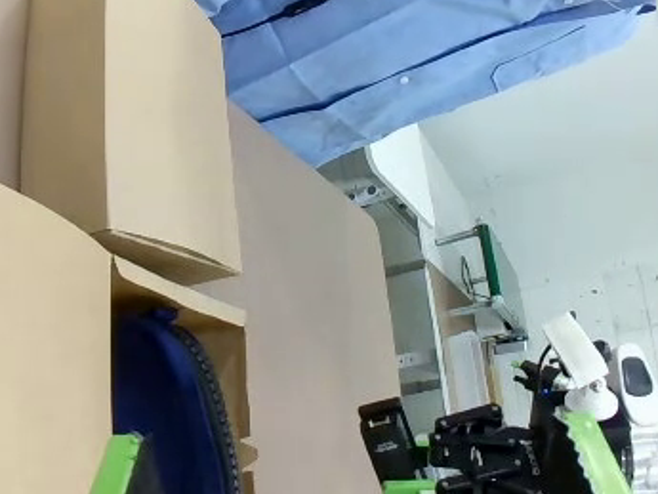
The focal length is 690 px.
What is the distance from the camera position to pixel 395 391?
1238mm

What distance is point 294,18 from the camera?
85.7 cm

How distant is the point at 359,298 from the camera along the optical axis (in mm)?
1156

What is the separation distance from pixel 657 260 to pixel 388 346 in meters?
2.841

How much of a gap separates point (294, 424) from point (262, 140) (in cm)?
37.7

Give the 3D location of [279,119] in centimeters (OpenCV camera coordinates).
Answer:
(-7.1, -18.5, 98.9)

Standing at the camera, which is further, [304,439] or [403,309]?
[403,309]

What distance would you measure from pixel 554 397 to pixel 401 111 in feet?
1.919

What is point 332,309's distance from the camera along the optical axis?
103.0 centimetres

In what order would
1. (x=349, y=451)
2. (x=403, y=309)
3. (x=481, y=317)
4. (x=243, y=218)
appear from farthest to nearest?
(x=481, y=317) → (x=403, y=309) → (x=349, y=451) → (x=243, y=218)

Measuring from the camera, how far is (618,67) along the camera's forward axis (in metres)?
3.260

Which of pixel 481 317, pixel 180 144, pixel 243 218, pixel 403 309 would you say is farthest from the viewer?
pixel 481 317

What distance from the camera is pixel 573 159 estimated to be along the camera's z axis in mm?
3873

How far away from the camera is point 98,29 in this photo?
1.546 ft

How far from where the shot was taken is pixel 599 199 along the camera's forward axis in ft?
12.466

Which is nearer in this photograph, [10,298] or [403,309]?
[10,298]

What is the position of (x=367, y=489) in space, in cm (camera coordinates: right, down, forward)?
(5.8, 36.3, 99.6)

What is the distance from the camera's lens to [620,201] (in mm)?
3734

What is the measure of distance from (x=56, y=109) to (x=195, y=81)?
14.2 centimetres

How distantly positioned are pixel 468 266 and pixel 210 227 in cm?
230.4

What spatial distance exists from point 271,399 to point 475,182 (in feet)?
11.600

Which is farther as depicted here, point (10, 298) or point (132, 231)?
point (132, 231)

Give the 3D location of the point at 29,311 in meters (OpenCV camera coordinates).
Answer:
(-0.153, 0.033, 0.331)
